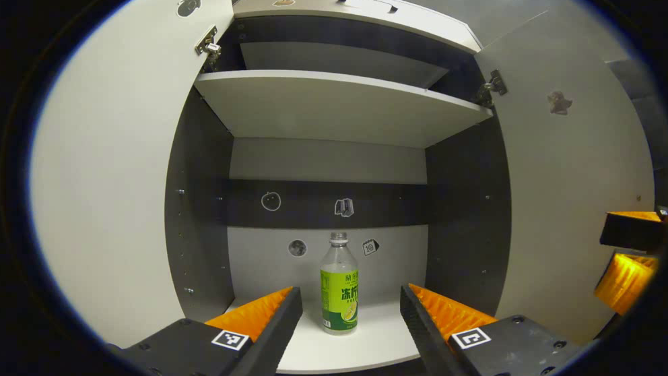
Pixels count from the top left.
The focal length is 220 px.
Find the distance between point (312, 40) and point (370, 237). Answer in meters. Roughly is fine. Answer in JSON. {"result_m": 0.51}
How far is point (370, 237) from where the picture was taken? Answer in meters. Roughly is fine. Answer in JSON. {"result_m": 0.49}
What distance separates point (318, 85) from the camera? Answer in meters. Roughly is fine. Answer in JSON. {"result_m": 0.28}
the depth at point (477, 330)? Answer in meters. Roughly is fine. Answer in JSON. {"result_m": 0.06}
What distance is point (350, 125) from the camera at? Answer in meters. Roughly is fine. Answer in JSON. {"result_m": 0.42}
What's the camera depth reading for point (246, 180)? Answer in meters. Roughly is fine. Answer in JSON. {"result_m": 0.46}
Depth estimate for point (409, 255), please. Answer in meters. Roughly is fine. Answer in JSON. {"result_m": 0.50}
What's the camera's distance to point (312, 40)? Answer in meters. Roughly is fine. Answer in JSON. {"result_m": 0.34}
